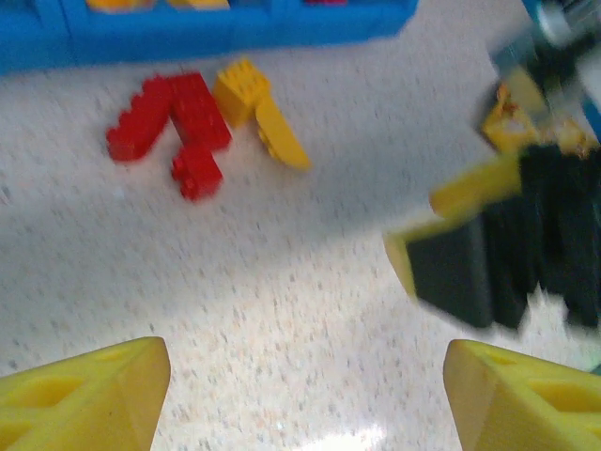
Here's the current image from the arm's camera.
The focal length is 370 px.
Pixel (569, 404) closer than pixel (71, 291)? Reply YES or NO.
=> YES
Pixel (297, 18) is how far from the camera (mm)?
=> 287
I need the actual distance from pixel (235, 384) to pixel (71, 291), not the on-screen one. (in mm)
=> 119
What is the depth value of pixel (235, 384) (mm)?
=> 242
